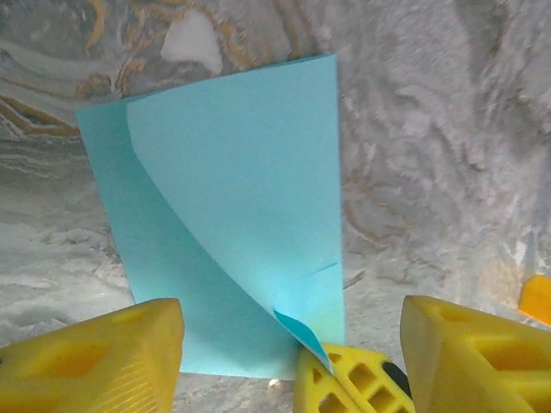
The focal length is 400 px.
**So is the paper near (x=216, y=170) closer to the fingertips, or the small yellow block near (x=548, y=301)?**
The paper

